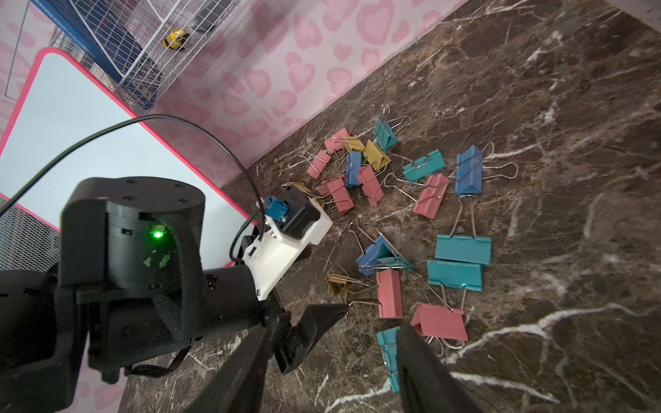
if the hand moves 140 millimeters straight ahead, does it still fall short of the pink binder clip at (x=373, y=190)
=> Yes
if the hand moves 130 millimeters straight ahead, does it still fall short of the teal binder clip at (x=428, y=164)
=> Yes
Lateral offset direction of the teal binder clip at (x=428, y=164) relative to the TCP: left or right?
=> I'd say right.
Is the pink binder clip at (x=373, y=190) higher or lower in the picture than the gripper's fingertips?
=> In the picture, the pink binder clip at (x=373, y=190) appears higher than the gripper's fingertips.
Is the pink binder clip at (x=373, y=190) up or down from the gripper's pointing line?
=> Shift down.
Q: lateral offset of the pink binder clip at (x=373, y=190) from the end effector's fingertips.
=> 6 centimeters right.
